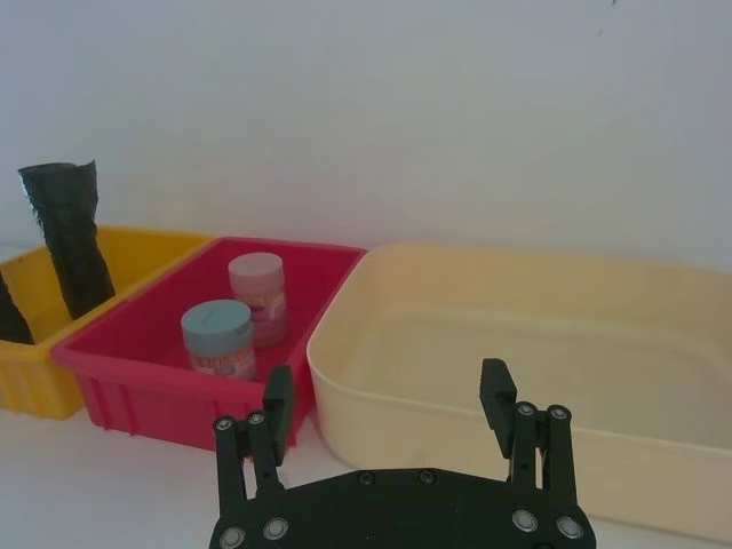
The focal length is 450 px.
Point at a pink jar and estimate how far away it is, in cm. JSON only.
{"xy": [255, 273], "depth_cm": 39.9}
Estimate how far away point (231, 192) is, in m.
0.56
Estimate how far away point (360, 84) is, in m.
0.48
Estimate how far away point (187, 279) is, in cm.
44.9
